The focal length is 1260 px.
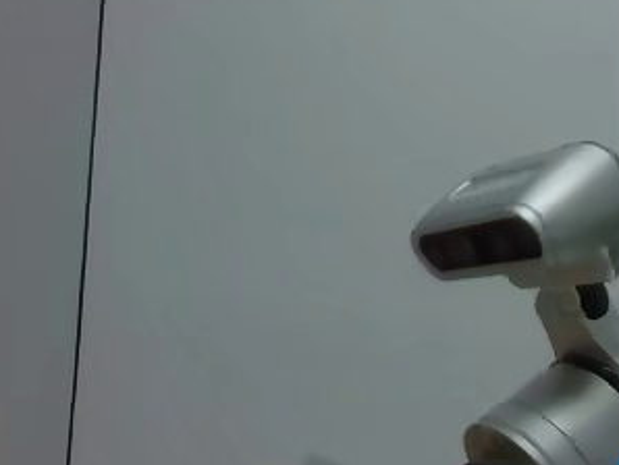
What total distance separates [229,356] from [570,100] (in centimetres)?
30.1

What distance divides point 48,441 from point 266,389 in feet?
0.526

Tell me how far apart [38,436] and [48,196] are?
17.2cm

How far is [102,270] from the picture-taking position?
3.125ft

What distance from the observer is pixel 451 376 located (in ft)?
2.853

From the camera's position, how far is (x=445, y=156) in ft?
2.947

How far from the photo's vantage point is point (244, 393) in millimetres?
909

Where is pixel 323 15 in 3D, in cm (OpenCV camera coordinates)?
(1.0, -16.2, 94.2)

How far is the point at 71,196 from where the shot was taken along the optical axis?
37.13 inches

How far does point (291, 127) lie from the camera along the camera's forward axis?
3.059 ft

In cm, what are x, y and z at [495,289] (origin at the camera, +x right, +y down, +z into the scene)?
(12.7, 3.9, 86.9)

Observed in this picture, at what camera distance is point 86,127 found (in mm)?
970

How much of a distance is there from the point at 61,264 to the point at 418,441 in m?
0.288

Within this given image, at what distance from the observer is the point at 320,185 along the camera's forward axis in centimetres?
91.9

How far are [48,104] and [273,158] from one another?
167 mm

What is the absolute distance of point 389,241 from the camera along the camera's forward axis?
89.7 centimetres

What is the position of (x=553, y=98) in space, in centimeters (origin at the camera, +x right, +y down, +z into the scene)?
(16.8, -9.3, 88.5)

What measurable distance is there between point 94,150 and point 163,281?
12.0 centimetres
